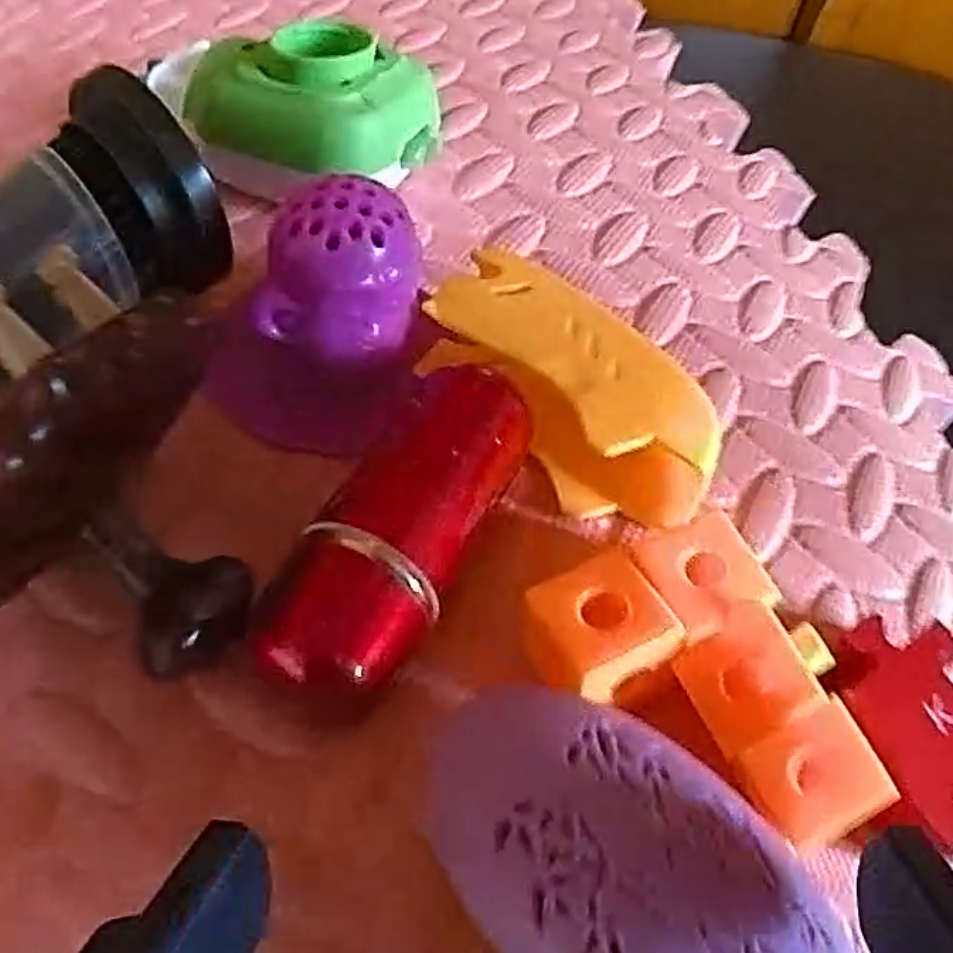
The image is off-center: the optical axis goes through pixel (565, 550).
In millimetres, what is the displacement from the camera's optical center to the red tube? Use the axes x forward, y left, z up. Answer: 133, 25, 8
If the camera's axes are x forward, y left, z up, what are the coordinates of the green round toy relative to the camera, in millimetres? Answer: 173, 60, 114
